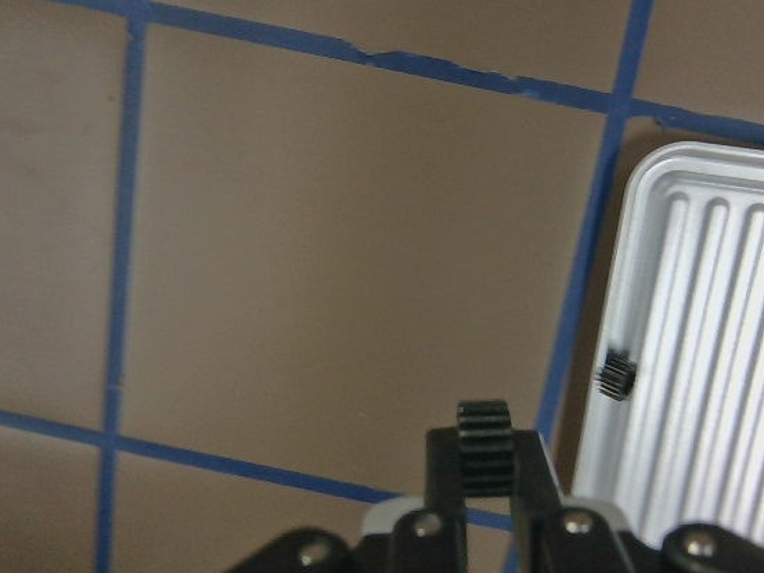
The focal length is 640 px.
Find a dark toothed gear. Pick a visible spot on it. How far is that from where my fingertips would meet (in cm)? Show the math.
Where the fingertips would meet: pixel (483, 472), depth ~ 16.0 cm
Dark toothed gear: pixel (483, 420), depth ~ 14.6 cm
Ahead = object depth - fingertip depth = 14.6 - 16.0 = -1.4 cm
Right of the fingertips ~ -0.1 cm
Down from the fingertips ~ -1.7 cm
Straight-line distance = sqrt(ahead**2 + right**2 + down**2) = sqrt((-1.4)**2 + (-0.1)**2 + (-1.7)**2) = 2.2 cm
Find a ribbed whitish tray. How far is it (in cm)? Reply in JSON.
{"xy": [742, 309], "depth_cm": 32.9}
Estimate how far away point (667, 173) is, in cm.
31.3
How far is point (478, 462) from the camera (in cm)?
14.3
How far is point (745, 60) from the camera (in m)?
0.304
